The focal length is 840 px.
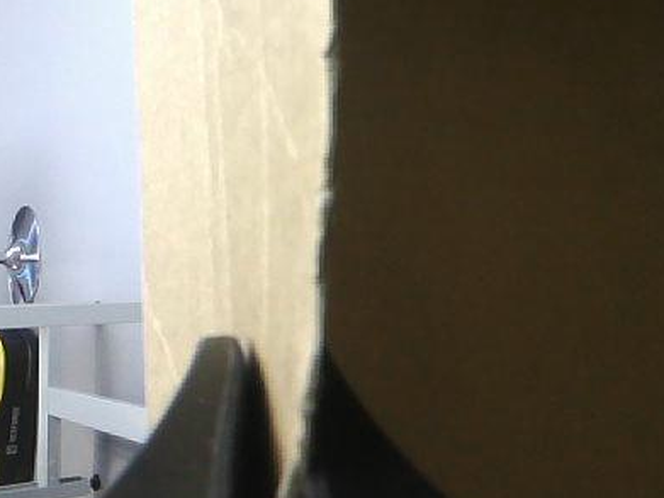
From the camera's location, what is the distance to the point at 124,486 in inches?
3.15

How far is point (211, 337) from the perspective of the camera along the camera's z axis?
11.7 centimetres

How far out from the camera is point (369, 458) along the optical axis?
0.282ft

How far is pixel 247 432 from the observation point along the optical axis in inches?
3.77

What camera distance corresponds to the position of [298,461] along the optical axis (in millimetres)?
87

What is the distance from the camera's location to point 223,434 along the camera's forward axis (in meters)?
0.089

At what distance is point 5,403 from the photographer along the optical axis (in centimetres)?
222.5

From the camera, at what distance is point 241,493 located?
0.088 metres

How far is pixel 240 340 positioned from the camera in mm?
107
